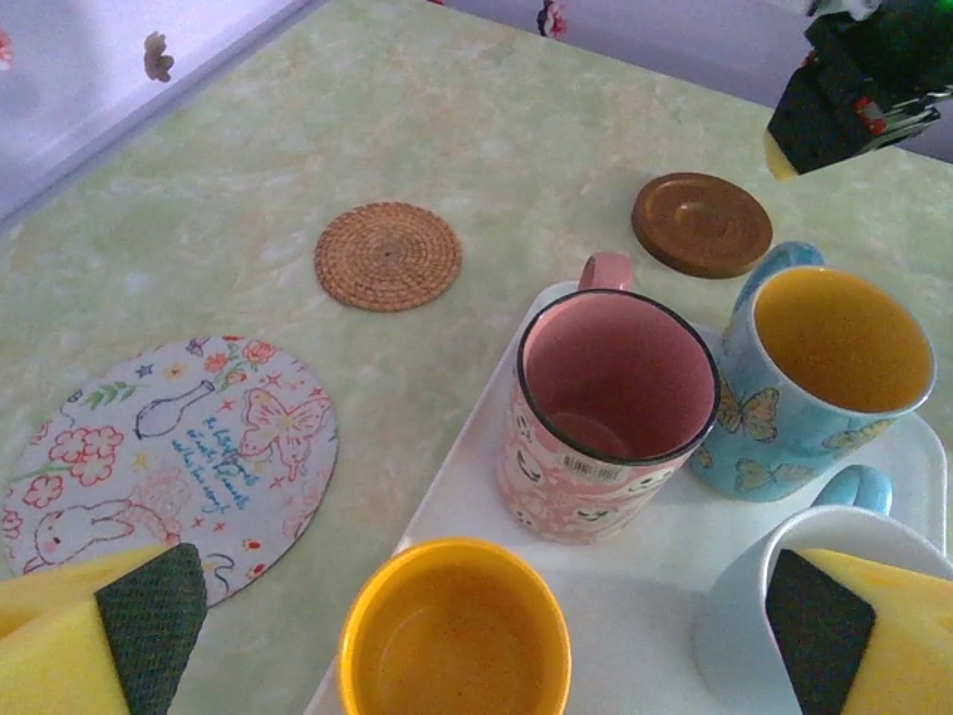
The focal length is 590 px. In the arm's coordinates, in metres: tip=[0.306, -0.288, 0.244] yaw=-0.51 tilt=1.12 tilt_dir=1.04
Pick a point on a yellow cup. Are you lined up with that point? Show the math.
Yellow cup: at (454, 632)
Going straight down, the gripper lands at: (467, 685)
Error right in the picture: about -0.006 m
Error up in the picture: about 0.023 m
Picture right, in the arm's axes = (cos(yaw), sin(yaw)) = (cos(-0.51), sin(-0.51)) = (0.873, -0.488)
Picture up, in the arm's axes = (-sin(yaw), cos(yaw)) = (0.488, 0.873)
Move = error right * picture right + error up * picture up = -0.006 * (0.873, -0.488) + 0.023 * (0.488, 0.873) = (0.006, 0.023) m
Goal = tip + move = (0.306, -0.288) + (0.006, 0.023) = (0.312, -0.265) m
Length of the move = sqrt(0.006^2 + 0.023^2) = 0.024 m
Lined up (within 0.02 m)? 0.024 >= 0.02, so no
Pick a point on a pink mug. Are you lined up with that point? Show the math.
Pink mug: at (614, 398)
Going straight down, the gripper lands at: (467, 685)
Error right in the picture: about 0.077 m
Error up in the picture: about 0.138 m
Picture right, in the arm's axes = (cos(yaw), sin(yaw)) = (cos(-0.51), sin(-0.51)) = (0.873, -0.488)
Picture up, in the arm's axes = (-sin(yaw), cos(yaw)) = (0.488, 0.873)
Move = error right * picture right + error up * picture up = 0.077 * (0.873, -0.488) + 0.138 * (0.488, 0.873) = (0.135, 0.083) m
Goal = tip + move = (0.306, -0.288) + (0.135, 0.083) = (0.441, -0.205) m
Length of the move = sqrt(0.135^2 + 0.083^2) = 0.158 m
Lined up (within 0.02 m)? 0.158 >= 0.02, so no
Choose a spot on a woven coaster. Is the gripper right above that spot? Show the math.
Woven coaster: at (384, 256)
Going straight down, the gripper lands at: (467, 685)
Error right in the picture: about -0.067 m
Error up in the picture: about 0.276 m
Picture right, in the arm's axes = (cos(yaw), sin(yaw)) = (cos(-0.51), sin(-0.51)) = (0.873, -0.488)
Picture up, in the arm's axes = (-sin(yaw), cos(yaw)) = (0.488, 0.873)
Move = error right * picture right + error up * picture up = -0.067 * (0.873, -0.488) + 0.276 * (0.488, 0.873) = (0.076, 0.274) m
Goal = tip + move = (0.306, -0.288) + (0.076, 0.274) = (0.382, -0.014) m
Length of the move = sqrt(0.076^2 + 0.274^2) = 0.284 m
Lined up (within 0.02 m)? 0.284 >= 0.02, so no
